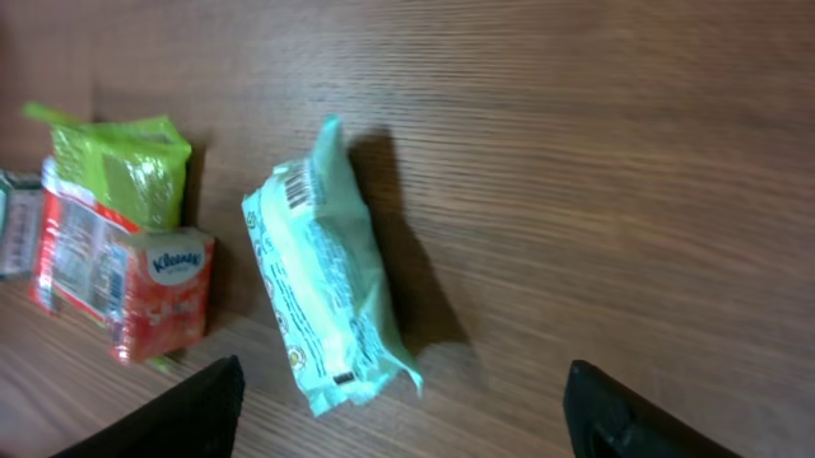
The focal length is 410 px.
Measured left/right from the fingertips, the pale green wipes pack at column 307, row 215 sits 4.2 centimeters to the left.
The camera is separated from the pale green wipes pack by 17.8 centimeters.
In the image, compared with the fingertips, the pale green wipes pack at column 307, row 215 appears higher.
